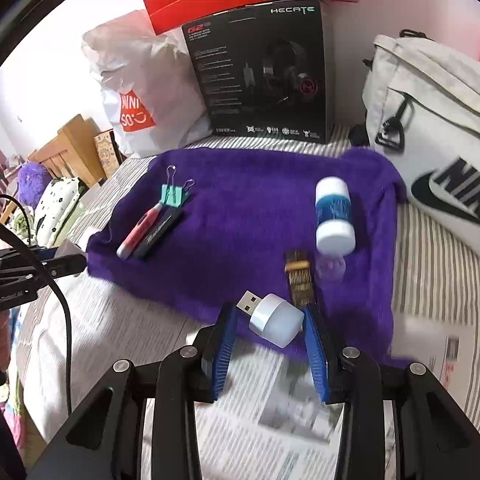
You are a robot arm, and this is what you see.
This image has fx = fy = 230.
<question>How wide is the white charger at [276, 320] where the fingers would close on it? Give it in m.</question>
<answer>0.023m</answer>
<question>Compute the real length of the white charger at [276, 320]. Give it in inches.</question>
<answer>1.4in</answer>
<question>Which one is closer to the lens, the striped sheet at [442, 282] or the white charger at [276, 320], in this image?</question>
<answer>the white charger</answer>
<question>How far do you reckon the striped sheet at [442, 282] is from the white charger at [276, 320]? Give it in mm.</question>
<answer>187mm</answer>
